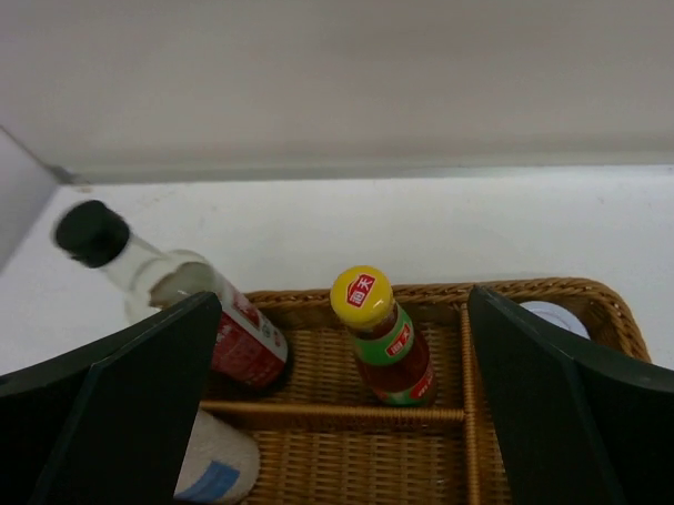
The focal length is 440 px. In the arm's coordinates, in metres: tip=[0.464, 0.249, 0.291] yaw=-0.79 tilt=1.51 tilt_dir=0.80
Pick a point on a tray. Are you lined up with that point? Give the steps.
Tray: pixel (334, 446)
Going straight down, the gripper lands at: (423, 449)
Offset right in the image ≈ -0.074 m
Offset up in the image ≈ 0.006 m
Image right, in the arm's axes = (cos(yaw), sin(yaw)) = (cos(-0.79), sin(-0.79)) = (0.704, -0.710)
Image up, in the arm's axes = (-sin(yaw), cos(yaw)) = (0.710, 0.704)
Move = offset right × image right + offset up × image up = -0.074 × (0.704, -0.710) + 0.006 × (0.710, 0.704) = (-0.048, 0.057) m
Goal = tip + move = (0.464, 0.249) + (-0.048, 0.057) = (0.416, 0.306) m
Length of the move = √((-0.048)² + 0.057²) = 0.075 m
Lined up (within 0.02 m)? 0.075 ≥ 0.02, so no
